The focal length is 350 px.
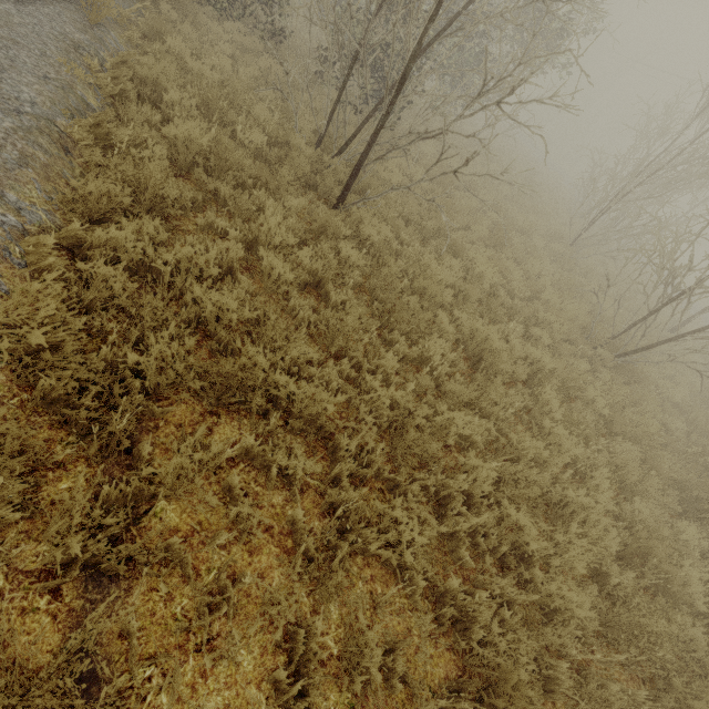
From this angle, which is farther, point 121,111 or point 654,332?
point 654,332

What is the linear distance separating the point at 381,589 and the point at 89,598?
2.18 metres

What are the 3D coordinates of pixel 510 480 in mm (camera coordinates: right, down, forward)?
(1859, 1502, 4234)

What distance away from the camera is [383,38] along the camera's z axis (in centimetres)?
610

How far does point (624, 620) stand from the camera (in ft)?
12.4

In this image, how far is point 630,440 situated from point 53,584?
8.33 metres

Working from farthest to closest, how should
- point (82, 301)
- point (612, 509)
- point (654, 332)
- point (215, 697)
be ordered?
point (654, 332), point (612, 509), point (82, 301), point (215, 697)

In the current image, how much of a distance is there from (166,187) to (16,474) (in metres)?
3.29

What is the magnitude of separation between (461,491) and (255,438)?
238cm

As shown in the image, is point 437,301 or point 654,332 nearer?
point 437,301

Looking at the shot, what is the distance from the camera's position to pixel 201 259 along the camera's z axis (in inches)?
148

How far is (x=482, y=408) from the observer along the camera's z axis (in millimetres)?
4996

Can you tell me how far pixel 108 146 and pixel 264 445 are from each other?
4.40 m

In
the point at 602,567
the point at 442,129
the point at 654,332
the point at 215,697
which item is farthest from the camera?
the point at 654,332

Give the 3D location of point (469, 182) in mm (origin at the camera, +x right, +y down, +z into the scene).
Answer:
(3957, -5945, 12234)

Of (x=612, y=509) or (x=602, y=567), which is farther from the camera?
(x=612, y=509)

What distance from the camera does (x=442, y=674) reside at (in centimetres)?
297

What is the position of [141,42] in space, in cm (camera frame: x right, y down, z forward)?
(-396, -579, 658)

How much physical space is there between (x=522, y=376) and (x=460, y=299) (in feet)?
5.89

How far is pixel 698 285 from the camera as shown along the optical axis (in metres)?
7.31

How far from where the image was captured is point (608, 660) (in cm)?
369

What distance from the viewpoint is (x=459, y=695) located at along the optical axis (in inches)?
110

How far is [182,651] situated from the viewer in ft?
7.51
